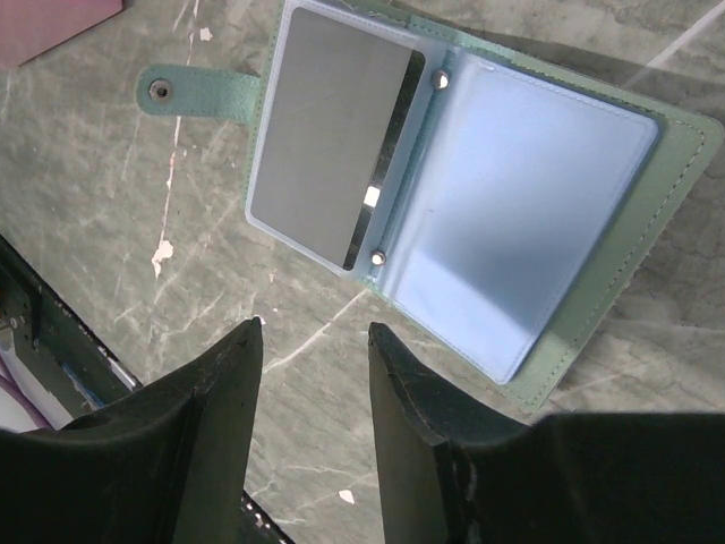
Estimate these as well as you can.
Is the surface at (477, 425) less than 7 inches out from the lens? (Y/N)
Y
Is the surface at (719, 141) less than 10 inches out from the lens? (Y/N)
Y
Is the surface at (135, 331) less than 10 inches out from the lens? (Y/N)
N
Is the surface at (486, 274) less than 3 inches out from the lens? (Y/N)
N
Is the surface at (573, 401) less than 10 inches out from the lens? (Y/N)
Y
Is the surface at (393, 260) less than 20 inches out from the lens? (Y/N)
Y
